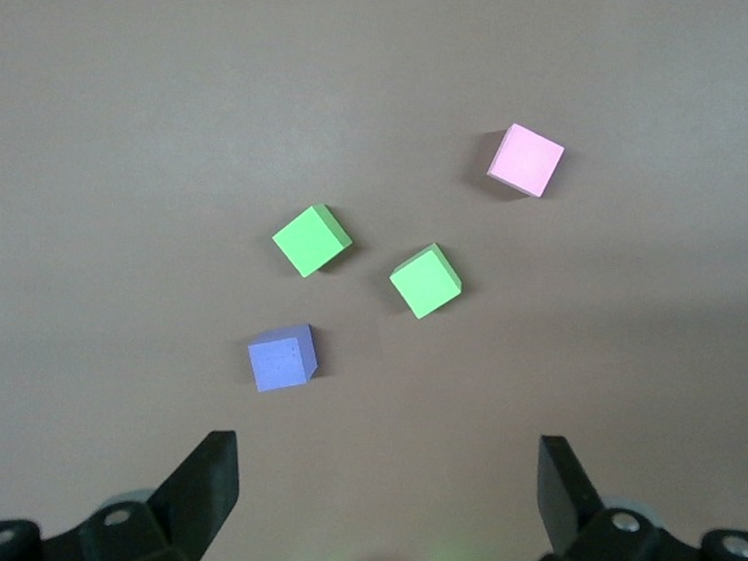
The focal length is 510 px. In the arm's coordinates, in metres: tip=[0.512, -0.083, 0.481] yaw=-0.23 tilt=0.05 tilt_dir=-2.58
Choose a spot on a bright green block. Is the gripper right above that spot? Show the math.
Bright green block: pixel (426, 281)
Spot straight below the gripper: (424, 277)
Gap right in the image ≈ 0.002 m
Gap up in the image ≈ -0.006 m
Image right, in the arm's axes = (cos(yaw), sin(yaw)) = (cos(-0.23), sin(-0.23)) = (0.974, -0.228)
Image up, in the arm's axes = (-sin(yaw), cos(yaw)) = (0.228, 0.974)
Move = gap right · image right + gap up · image up = 0.002 · (0.974, -0.228) + (-0.006) · (0.228, 0.974) = (0.001, -0.006) m
New position = tip + move = (0.512, -0.083) + (0.001, -0.006) = (0.513, -0.089) m
Distance to move = √(0.001² + (-0.006)²) = 0.006 m
Lined up (within 0.02 m)? 0.006 < 0.02, so yes
